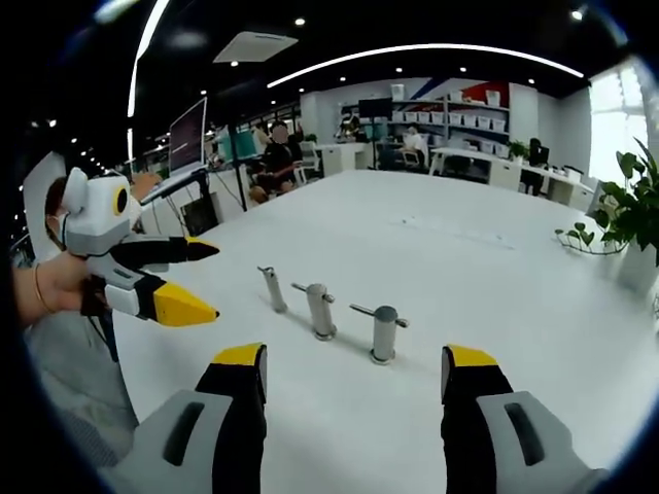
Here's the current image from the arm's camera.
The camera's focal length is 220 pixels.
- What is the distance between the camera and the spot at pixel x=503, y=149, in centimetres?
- 326.4 centimetres
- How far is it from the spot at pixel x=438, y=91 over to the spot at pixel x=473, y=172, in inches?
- 100.7 inches
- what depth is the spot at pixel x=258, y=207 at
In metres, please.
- 0.669 metres
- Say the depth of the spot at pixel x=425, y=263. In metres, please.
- 0.333 metres
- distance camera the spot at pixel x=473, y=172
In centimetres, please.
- 326.7 centimetres
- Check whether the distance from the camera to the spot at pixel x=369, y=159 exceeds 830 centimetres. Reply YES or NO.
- NO
